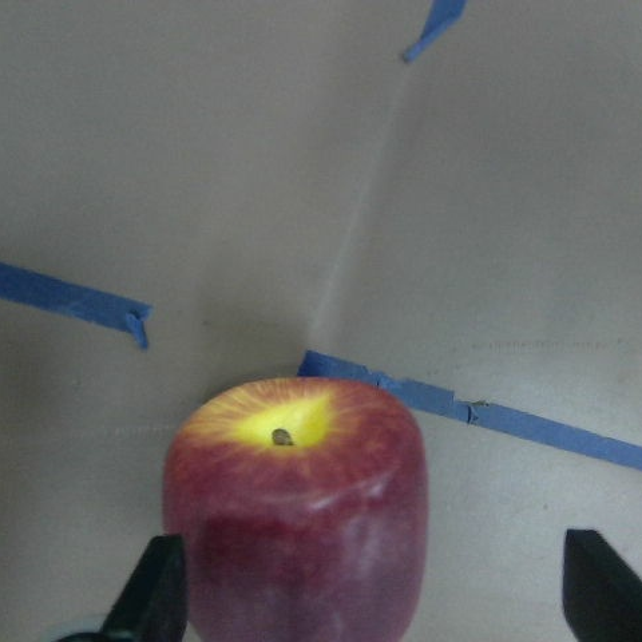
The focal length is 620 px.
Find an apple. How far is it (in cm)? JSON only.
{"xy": [296, 482], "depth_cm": 15.5}
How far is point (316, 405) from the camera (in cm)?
17.7
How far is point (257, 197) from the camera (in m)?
0.187
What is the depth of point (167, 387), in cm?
19.5
